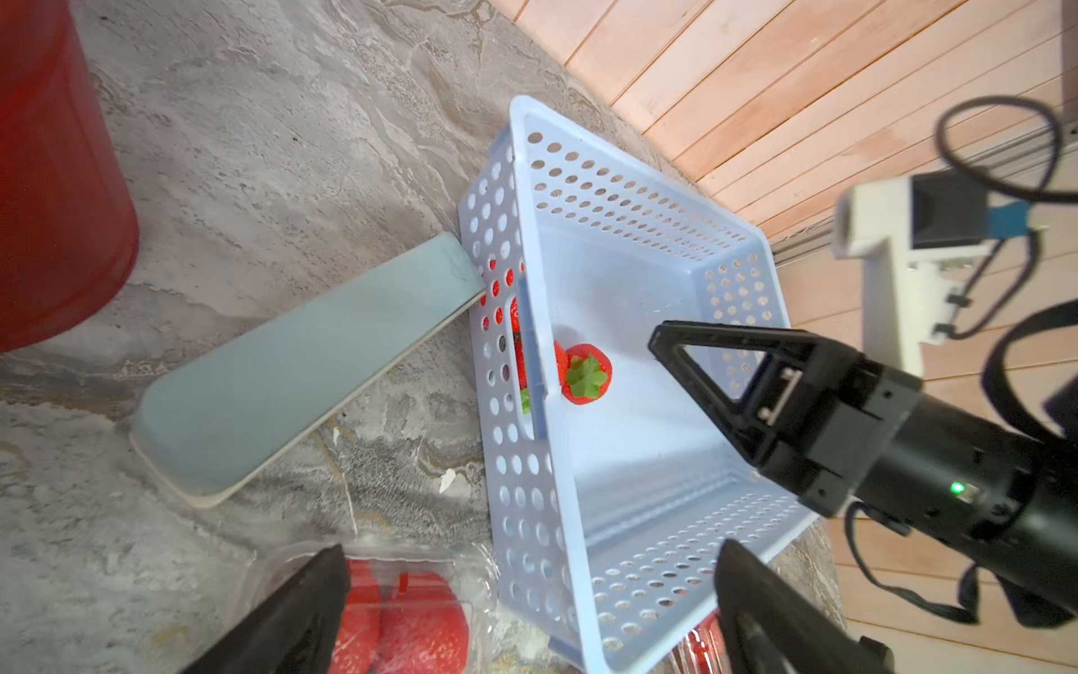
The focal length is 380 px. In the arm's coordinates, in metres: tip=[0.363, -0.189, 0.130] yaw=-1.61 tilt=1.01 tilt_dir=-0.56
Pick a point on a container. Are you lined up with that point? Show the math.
Container: pixel (623, 487)
Where the gripper would land if lowered vertically: (378, 529)
Gap right in the image ≈ 0.182 m
Gap up in the image ≈ 0.019 m
Image right, in the arm's axes = (cos(yaw), sin(yaw)) = (cos(-1.61), sin(-1.61)) = (-0.039, -0.999)
Image up, in the arm's axes = (-sin(yaw), cos(yaw)) = (0.999, -0.039)
Move = gap right * image right + gap up * image up = 0.182 * (-0.039, -0.999) + 0.019 * (0.999, -0.039) = (0.012, -0.183) m
Target = tip + move = (0.363, -0.189) + (0.012, -0.183) = (0.375, -0.372) m
Distance to move = sqrt(0.012^2 + (-0.183)^2) = 0.183 m
Lined up (within 0.02 m)? 0.183 >= 0.02, so no
